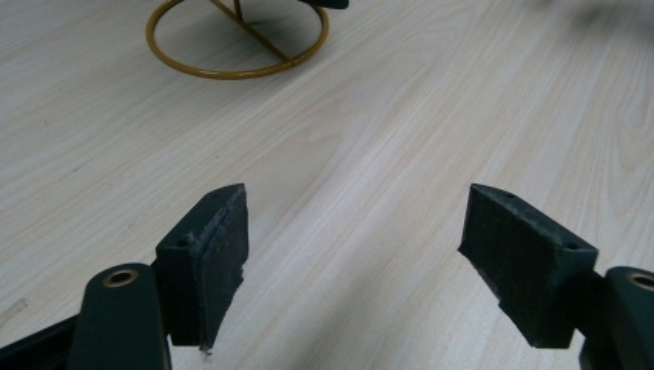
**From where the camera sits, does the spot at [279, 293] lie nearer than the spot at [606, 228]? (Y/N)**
Y

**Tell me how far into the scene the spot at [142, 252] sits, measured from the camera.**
6.9 inches

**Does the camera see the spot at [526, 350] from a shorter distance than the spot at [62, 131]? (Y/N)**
Y

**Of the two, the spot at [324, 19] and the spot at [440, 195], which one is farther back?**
The spot at [324, 19]

